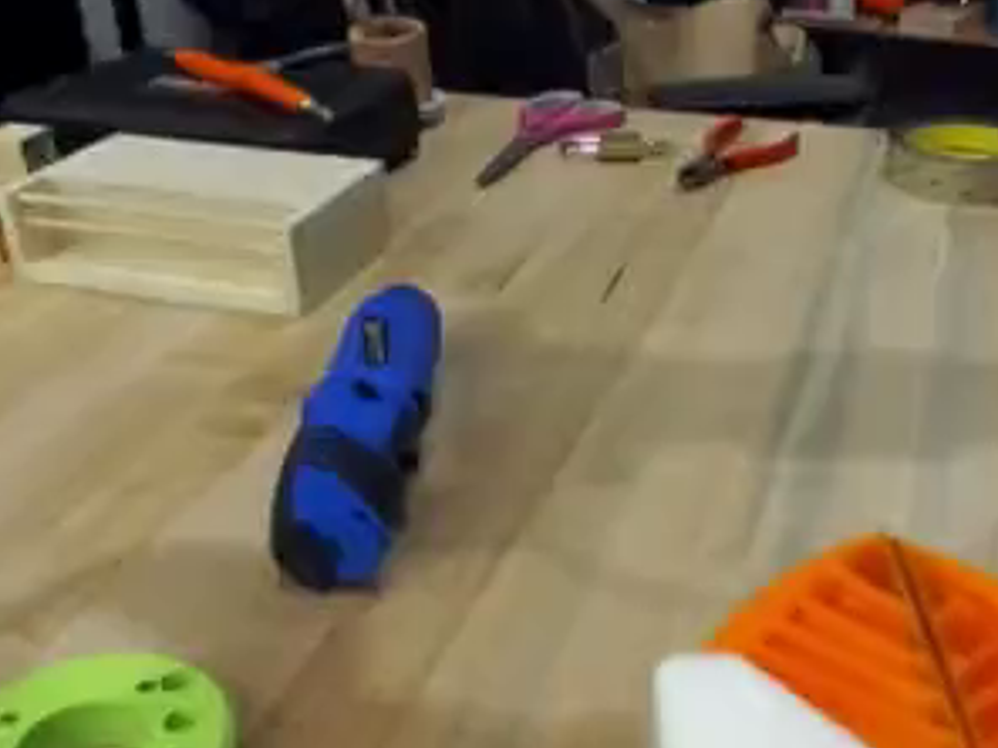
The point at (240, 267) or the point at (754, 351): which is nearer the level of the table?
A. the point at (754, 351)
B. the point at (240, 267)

A

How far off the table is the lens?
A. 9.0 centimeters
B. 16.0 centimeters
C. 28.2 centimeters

C

